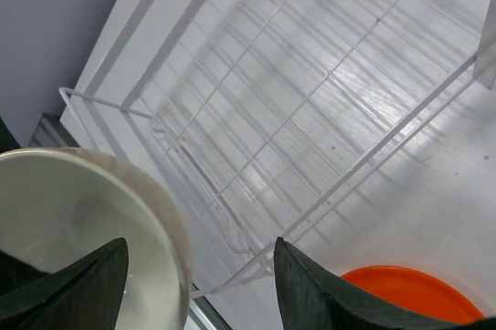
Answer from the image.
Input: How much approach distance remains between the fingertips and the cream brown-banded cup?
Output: 3.4 cm
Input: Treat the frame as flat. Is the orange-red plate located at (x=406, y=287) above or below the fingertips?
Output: Below
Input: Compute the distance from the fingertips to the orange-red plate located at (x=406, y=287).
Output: 22.9 cm
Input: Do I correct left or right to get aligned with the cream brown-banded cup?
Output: Left
